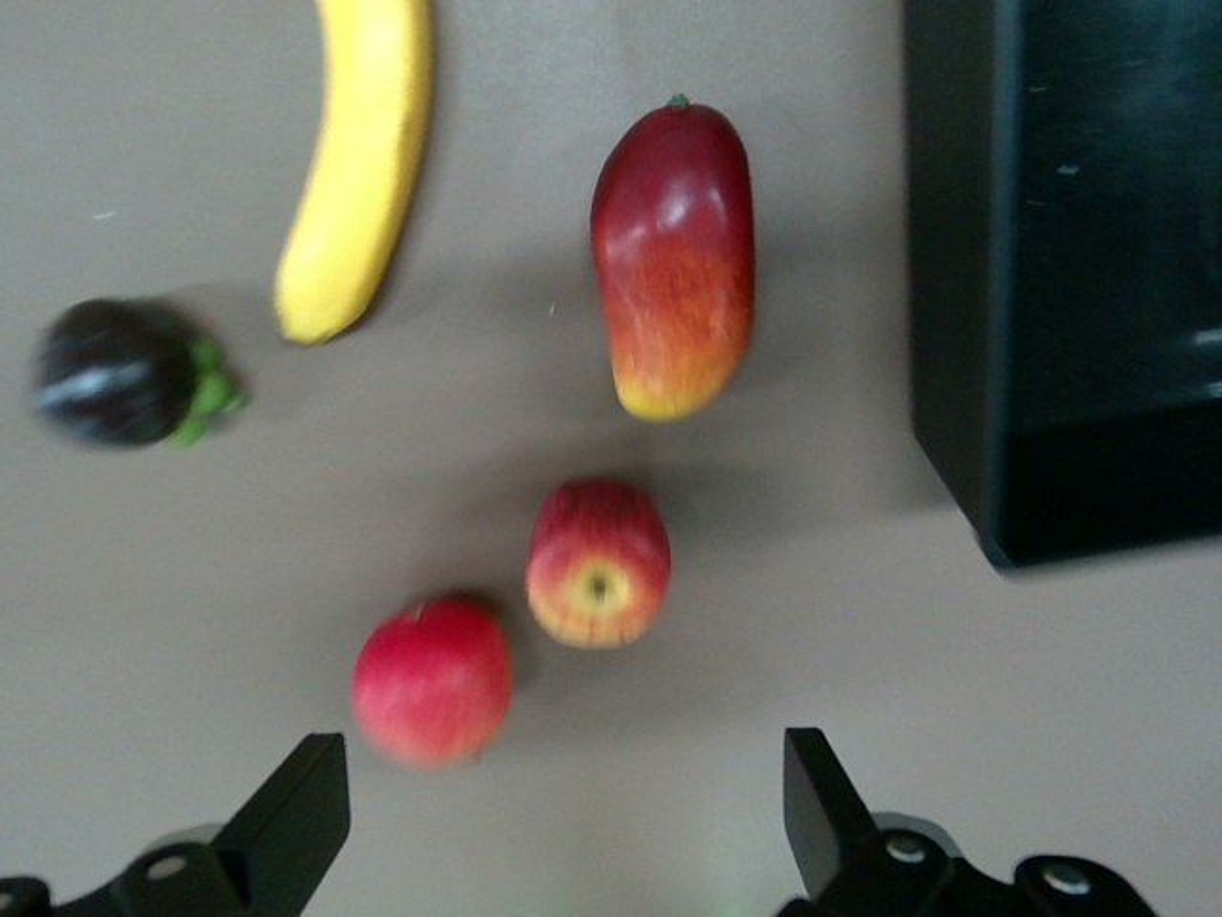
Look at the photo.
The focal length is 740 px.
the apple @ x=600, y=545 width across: 2.4 inches
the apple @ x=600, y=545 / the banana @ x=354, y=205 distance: 6.5 inches
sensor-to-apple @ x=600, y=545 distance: 12.4 inches
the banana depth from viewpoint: 10.9 inches
